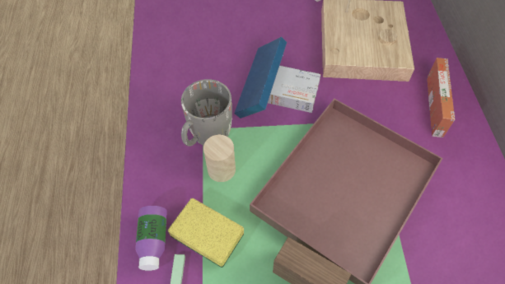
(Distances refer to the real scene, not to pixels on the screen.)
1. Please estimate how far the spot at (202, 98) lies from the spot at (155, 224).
approximately 25 centimeters
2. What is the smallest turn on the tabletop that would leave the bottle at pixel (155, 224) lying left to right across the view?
approximately 87°
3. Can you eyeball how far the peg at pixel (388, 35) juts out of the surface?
approximately 1 centimeter
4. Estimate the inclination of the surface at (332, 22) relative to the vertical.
approximately 90°
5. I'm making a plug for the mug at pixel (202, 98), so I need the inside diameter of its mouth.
approximately 8 centimeters
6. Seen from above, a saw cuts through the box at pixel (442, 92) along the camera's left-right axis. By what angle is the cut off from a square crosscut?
approximately 9°
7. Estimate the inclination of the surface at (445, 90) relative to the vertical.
approximately 89°
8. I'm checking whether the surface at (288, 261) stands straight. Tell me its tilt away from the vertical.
approximately 90°
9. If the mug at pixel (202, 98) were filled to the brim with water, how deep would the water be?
approximately 10 centimeters
